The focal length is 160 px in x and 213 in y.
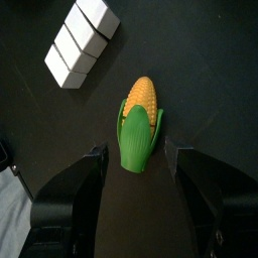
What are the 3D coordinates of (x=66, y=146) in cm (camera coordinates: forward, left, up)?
(24.0, 9.5, -2.1)

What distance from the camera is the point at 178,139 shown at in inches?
7.19

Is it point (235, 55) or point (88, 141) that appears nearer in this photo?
point (235, 55)

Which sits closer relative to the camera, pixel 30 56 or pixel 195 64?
pixel 195 64

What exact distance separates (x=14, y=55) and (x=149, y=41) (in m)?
0.24

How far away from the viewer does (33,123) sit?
0.26 meters

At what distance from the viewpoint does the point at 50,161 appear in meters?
0.25

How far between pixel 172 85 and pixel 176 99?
1.3 cm

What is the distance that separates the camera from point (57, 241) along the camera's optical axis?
66 millimetres

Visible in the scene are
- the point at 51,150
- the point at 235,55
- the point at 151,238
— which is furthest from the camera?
the point at 51,150

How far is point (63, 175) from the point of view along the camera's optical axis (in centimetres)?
8.9

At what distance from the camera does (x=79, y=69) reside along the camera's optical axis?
199 mm

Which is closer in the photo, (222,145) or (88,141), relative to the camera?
(222,145)

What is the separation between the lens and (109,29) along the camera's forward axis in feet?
0.62

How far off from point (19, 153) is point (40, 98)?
0.09m

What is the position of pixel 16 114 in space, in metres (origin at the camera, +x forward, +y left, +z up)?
(0.275, 0.199, 0.018)

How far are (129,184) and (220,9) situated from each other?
18.0 centimetres

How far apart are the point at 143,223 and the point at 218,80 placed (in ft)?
0.51

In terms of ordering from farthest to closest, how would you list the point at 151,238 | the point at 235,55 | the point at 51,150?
the point at 51,150 > the point at 151,238 > the point at 235,55

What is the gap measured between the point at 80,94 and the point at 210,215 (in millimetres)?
192

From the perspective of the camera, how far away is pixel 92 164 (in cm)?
10.2

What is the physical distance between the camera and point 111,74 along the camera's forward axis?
0.678ft

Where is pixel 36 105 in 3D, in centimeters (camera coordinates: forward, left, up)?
(25.7, 15.2, 2.8)
